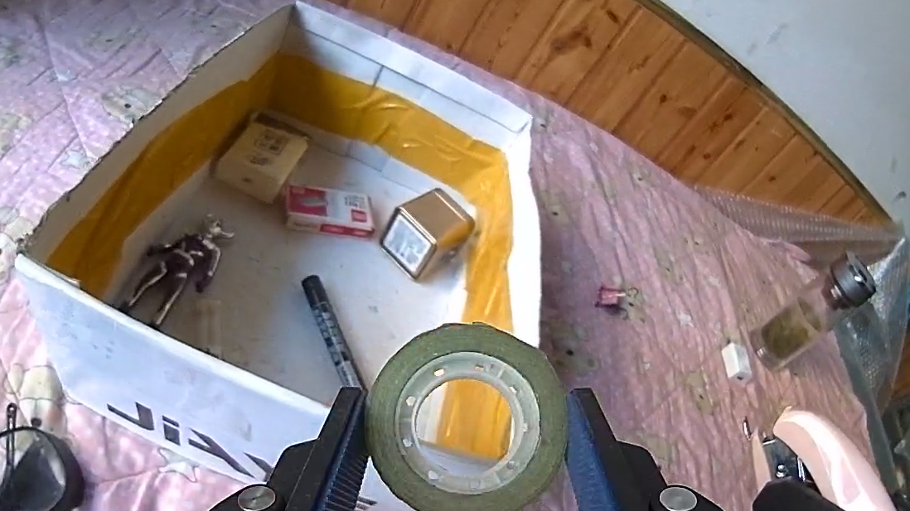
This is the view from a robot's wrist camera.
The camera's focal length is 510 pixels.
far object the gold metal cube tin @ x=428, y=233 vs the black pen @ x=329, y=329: gold metal cube tin
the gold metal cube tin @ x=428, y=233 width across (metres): 0.07
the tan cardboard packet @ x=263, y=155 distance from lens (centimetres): 37
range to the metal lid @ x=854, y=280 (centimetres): 49
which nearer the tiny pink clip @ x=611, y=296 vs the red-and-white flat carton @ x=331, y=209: red-and-white flat carton
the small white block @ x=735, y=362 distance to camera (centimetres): 53
